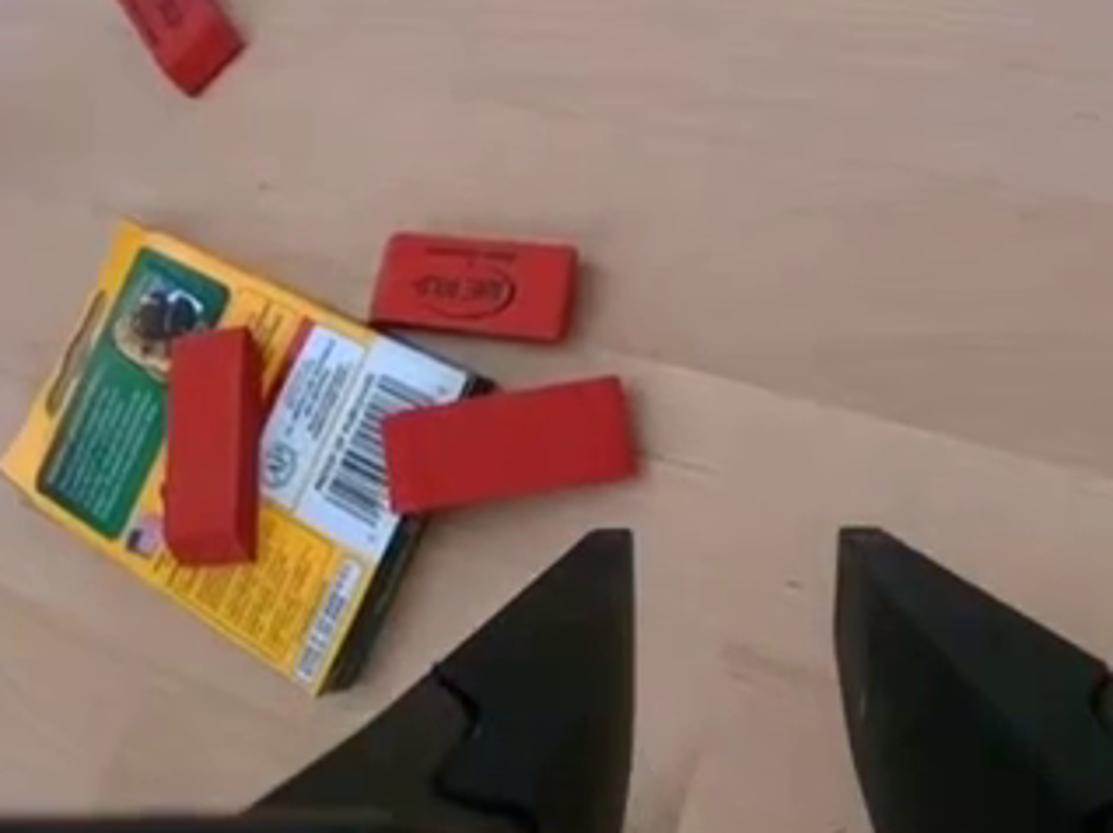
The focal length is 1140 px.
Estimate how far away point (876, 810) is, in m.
0.093
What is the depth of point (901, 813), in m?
0.087
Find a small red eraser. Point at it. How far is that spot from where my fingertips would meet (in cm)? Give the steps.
Where the fingertips would meet: pixel (747, 582), depth ≈ 10.9 cm
Small red eraser: pixel (498, 446), depth ≈ 22.2 cm
Forward = object depth - fingertip depth = 22.2 - 10.9 = 11.3 cm
Right of the fingertips ≈ -3.7 cm
Down from the fingertips ≈ -0.7 cm
Distance = sqrt(forward^2 + right^2 + down^2) = sqrt(11.3^2 + (-3.7)^2 + (-0.7)^2) = 11.9 cm
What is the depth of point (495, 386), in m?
0.236
